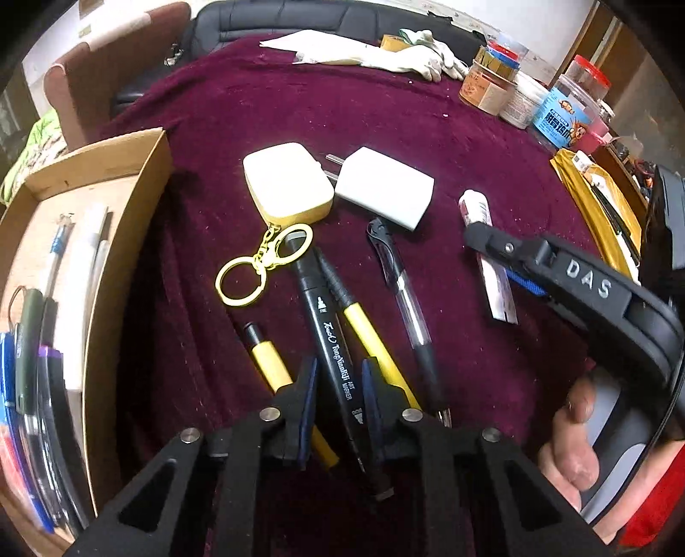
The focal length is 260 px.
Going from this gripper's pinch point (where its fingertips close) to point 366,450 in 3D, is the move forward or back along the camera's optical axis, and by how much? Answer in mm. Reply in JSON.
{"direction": "back", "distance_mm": 26}

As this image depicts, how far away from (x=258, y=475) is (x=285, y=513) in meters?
0.073

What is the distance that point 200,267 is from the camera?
0.444 ft

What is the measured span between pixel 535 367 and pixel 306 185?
205 millimetres

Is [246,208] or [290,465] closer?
[290,465]

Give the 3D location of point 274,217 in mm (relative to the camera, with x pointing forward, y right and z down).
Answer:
(142, -37, -44)

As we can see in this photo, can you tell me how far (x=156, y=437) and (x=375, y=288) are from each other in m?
0.147

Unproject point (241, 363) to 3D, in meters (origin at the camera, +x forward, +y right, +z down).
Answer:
(0.119, -0.047, 0.033)

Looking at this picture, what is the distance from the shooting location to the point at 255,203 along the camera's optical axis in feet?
0.520

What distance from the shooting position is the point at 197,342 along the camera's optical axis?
0.390 feet

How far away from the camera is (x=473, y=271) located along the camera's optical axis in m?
0.171

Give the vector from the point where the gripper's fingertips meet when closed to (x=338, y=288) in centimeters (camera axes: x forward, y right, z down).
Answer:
(0.8, 0.0, -3.8)

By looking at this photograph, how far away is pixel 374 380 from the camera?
0.100 meters

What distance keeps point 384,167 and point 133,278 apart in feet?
0.548

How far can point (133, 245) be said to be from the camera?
0.114 meters

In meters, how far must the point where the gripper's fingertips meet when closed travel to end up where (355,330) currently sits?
0.019

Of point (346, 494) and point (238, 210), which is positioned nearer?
point (346, 494)

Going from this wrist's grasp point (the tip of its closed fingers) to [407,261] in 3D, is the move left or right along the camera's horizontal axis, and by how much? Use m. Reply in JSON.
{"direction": "right", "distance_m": 0.044}

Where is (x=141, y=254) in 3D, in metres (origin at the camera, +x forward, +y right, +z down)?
(0.127, -0.121, -0.025)

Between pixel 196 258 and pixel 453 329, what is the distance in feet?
0.523

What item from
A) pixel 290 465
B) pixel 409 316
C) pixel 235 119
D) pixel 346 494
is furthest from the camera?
pixel 235 119

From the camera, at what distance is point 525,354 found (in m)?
0.152

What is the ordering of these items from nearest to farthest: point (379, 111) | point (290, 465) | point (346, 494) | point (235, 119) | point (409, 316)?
1. point (290, 465)
2. point (346, 494)
3. point (409, 316)
4. point (235, 119)
5. point (379, 111)

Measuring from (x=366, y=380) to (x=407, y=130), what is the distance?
0.254 meters

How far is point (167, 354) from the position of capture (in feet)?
0.372

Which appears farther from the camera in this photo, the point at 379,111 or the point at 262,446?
the point at 379,111

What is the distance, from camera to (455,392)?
0.134m
